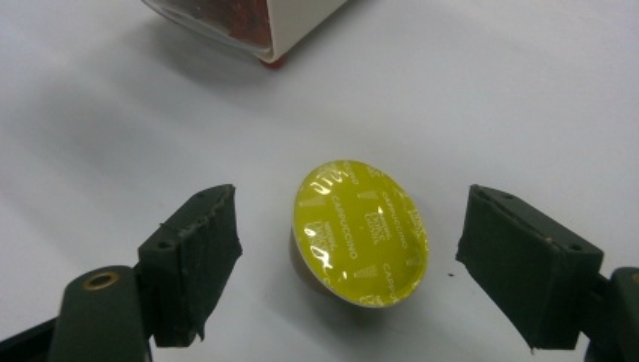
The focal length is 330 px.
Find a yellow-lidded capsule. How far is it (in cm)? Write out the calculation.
Pixel: (359, 231)
Edge pixels: (305, 178), (414, 288)
Size in the image = √((414 − 305)² + (288 − 178)²) = 155 px
Physical size ≈ 5.5 cm
Depth = focal length × physical size ÷ size in the image = 330 × 5.5 ÷ 155 = 11.7 cm
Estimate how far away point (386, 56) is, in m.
0.215
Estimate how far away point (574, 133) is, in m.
0.181
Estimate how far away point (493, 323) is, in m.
0.130
